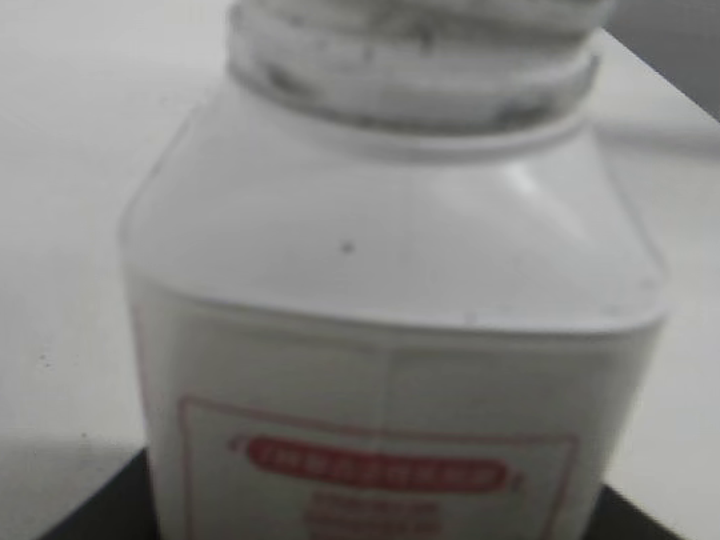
The spot at pixel (95, 320) lies at roughly 18.1 cm from the camera.
The spot at pixel (148, 123) lies at roughly 28.7 cm from the camera.
The spot at pixel (99, 279) lies at roughly 19.7 cm from the camera.
